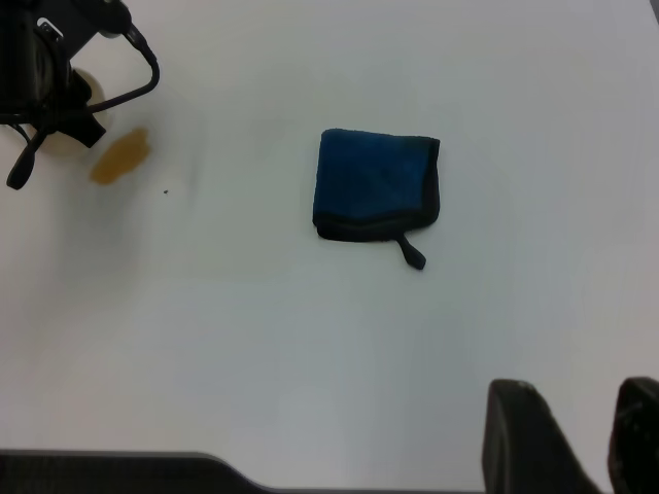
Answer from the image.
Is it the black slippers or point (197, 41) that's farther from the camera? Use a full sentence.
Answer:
I can't find the black slippers in this picture.
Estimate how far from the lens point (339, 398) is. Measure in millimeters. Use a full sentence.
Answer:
The distance from the camera to point (339, 398) comes out to 492 millimetres.
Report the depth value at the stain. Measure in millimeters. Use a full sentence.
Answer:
The stain sits 629 millimetres from the camera.
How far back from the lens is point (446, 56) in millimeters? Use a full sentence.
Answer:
From where the picture was taken, point (446, 56) is about 692 millimetres away.
